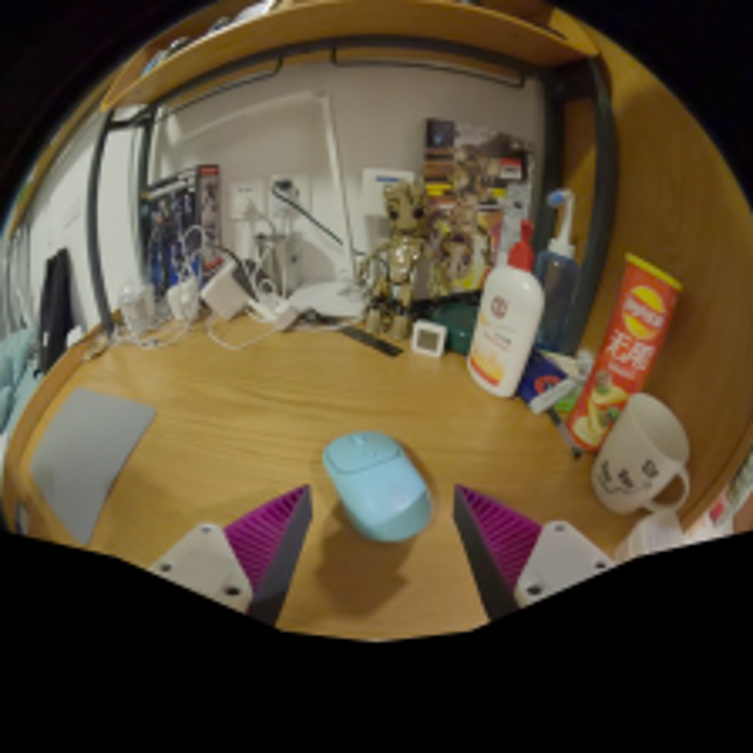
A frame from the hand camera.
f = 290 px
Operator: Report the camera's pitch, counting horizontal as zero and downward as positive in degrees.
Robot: 36
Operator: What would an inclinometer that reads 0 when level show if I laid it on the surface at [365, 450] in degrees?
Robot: 10
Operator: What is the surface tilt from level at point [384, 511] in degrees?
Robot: 22
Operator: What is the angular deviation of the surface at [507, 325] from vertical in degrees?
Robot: 1
